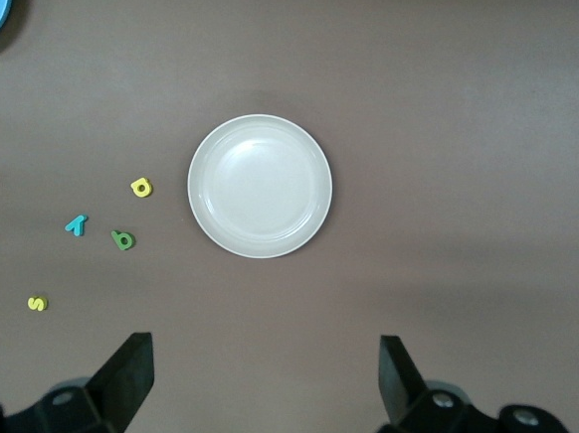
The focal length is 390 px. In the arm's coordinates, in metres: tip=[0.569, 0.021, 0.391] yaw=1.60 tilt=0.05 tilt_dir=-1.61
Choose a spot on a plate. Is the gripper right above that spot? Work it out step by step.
Plate: at (260, 180)
Going straight down, the gripper lands at: (298, 215)
Offset right in the image ≈ -0.055 m
Offset up in the image ≈ 0.051 m
Image right, in the arm's axes = (cos(yaw), sin(yaw)) = (cos(1.60), sin(1.60)) = (-0.029, 1.000)
Image up, in the arm's axes = (-sin(yaw), cos(yaw)) = (-1.000, -0.029)
Move = offset right × image right + offset up × image up = -0.055 × (-0.029, 1.000) + 0.051 × (-1.000, -0.029) = (-0.049, -0.056) m
Target = tip + move = (0.569, 0.021) + (-0.049, -0.056) = (0.520, -0.035) m
Distance to move = √((-0.049)² + (-0.056)²) = 0.074 m
Lined up (within 0.02 m)? 0.074 ≥ 0.02, so no
